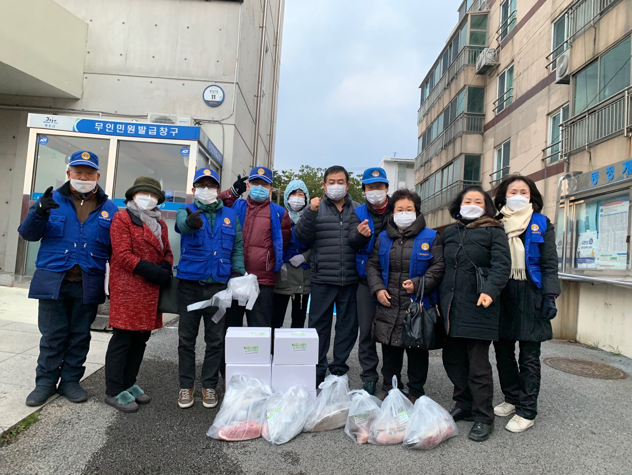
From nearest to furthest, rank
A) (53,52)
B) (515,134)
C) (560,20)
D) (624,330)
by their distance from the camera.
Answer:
(624,330), (53,52), (560,20), (515,134)

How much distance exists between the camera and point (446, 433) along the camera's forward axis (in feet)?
9.53

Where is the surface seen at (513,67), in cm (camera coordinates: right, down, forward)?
(653, -563, 1391)

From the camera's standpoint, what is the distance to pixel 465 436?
10.0 ft

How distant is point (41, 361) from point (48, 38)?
7578 millimetres

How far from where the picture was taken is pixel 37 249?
7.45 meters

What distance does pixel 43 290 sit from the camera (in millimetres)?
3184

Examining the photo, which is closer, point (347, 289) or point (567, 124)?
point (347, 289)

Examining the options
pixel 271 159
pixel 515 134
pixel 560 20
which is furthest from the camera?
pixel 271 159

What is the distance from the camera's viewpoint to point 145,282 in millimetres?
3365

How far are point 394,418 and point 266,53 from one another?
1294 cm

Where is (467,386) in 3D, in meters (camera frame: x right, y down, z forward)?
(1.20, 1.17, 3.32)

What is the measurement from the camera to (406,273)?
3482mm

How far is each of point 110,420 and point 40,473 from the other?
2.30 feet

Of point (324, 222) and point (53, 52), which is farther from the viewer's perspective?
point (53, 52)

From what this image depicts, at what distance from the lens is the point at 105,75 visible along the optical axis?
918cm

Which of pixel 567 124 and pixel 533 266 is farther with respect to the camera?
pixel 567 124

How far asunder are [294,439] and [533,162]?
37.0ft

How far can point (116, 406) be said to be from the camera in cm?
326

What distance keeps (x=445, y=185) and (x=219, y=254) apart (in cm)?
1816

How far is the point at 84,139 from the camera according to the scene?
757 centimetres

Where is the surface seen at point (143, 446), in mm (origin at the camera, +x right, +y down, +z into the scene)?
(-1122, 1361, 2736)

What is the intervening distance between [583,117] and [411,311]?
7.04 meters
